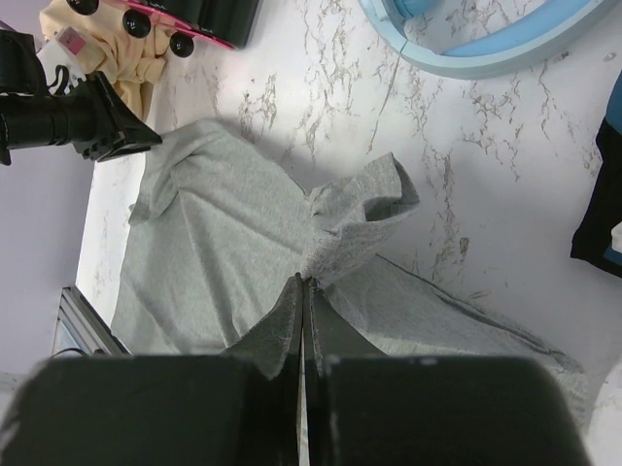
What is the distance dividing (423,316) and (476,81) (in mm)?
188

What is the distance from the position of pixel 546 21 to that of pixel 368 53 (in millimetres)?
158

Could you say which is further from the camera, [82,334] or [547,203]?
[82,334]

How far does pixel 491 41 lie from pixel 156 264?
518 millimetres

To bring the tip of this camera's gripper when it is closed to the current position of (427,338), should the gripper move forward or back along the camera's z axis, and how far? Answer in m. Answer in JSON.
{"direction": "forward", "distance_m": 0.140}

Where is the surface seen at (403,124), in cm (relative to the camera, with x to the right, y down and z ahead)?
(8.2, -9.5, 32.9)

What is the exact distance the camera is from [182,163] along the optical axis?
538mm

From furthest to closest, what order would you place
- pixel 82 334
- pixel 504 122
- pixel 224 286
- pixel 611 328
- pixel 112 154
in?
pixel 82 334, pixel 112 154, pixel 224 286, pixel 504 122, pixel 611 328

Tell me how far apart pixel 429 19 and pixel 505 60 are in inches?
4.21

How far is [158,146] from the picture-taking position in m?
0.576

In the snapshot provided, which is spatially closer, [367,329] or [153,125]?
[367,329]

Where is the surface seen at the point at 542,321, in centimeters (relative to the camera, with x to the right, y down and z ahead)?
(16.3, 6.1, 26.2)

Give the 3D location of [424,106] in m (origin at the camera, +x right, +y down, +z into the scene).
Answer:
(0.097, -0.108, 0.318)

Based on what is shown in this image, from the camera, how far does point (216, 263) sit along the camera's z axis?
488 mm

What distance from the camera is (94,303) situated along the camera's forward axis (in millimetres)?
729

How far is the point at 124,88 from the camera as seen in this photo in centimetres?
57.4

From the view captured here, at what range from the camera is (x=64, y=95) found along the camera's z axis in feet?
1.510

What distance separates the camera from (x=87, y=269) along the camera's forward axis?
75.1cm

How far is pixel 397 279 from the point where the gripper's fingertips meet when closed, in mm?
188

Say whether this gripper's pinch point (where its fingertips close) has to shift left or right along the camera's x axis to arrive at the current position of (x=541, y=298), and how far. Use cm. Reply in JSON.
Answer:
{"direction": "right", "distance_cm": 16.4}

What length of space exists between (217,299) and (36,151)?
0.512 meters

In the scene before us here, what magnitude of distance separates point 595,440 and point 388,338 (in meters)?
0.145

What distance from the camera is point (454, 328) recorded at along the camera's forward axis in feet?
0.938

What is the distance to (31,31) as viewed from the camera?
2.075 feet

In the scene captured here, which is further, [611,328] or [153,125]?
[153,125]

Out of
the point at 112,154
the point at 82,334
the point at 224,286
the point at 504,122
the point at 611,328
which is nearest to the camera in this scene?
the point at 611,328

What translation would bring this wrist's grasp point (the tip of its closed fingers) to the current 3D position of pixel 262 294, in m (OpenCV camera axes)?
(-0.051, 0.048, 0.285)
